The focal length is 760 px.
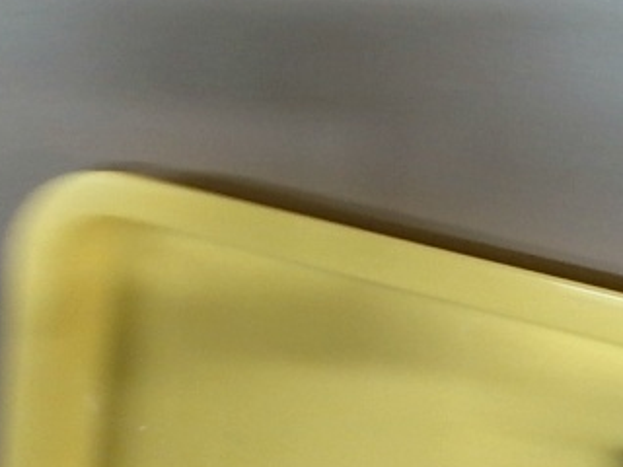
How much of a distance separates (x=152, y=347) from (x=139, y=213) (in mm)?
65

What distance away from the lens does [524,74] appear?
22.6cm

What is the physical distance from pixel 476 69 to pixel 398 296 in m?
0.08

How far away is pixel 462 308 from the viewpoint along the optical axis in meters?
0.25

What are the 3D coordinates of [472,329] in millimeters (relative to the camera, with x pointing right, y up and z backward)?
(53, -32, -250)

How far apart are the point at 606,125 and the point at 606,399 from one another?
8.9 centimetres

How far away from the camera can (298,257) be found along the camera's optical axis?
230 mm

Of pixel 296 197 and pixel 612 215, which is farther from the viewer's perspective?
pixel 296 197

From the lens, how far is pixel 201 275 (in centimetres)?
26.8

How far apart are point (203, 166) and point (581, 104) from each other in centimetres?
12.1

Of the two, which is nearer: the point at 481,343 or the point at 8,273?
the point at 481,343

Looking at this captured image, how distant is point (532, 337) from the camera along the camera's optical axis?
24.6 centimetres

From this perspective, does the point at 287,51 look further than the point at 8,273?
No

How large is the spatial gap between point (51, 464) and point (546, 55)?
22.5cm

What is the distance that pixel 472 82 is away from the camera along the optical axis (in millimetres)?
230

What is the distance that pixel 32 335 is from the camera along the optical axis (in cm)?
25.7

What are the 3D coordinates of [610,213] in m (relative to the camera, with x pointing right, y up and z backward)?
(0.090, 0.006, -0.229)

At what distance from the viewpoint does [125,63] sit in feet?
0.83

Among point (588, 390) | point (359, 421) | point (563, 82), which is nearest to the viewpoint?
point (563, 82)

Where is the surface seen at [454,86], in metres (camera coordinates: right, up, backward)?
(0.043, 0.045, -0.231)

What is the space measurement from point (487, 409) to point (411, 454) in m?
0.03

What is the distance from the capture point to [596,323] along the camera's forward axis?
21.8 centimetres

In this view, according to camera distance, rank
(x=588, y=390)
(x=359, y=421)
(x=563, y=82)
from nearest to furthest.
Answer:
(x=563, y=82)
(x=588, y=390)
(x=359, y=421)
